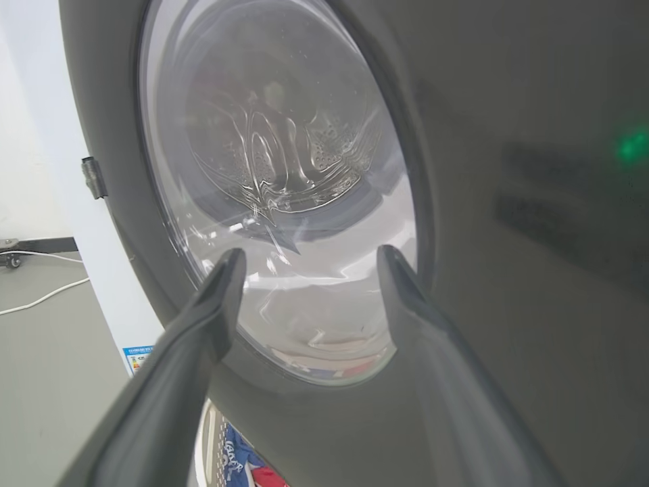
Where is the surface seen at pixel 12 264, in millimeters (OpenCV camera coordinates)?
(-930, 62, 962)

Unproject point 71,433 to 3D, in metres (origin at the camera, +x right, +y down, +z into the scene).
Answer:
(-0.440, 0.331, 0.568)

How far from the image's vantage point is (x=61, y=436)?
22.15 inches

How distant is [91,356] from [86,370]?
0.04m

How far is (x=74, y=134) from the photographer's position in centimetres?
36.5

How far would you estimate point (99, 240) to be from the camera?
439 millimetres

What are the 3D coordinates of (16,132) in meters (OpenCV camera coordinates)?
(-0.808, -0.290, 0.834)

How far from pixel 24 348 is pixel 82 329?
0.12m

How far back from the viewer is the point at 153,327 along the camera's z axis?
530 mm

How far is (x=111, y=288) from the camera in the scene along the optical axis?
481 mm

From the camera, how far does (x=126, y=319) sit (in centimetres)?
51.4

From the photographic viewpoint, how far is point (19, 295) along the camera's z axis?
2.845 feet

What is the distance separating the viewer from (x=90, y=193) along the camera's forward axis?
40.2cm

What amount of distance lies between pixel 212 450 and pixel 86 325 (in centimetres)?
55.8

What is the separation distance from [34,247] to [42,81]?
3.026 feet

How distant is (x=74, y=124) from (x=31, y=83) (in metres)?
0.06

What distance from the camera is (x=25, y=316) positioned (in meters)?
0.80

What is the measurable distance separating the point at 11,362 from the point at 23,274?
1.189ft
